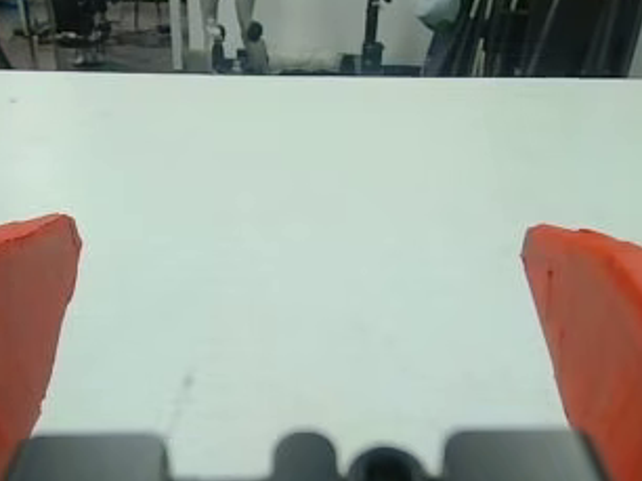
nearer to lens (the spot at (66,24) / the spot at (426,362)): The spot at (426,362)
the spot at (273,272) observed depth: 12 inches
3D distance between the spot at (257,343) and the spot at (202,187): 6 inches
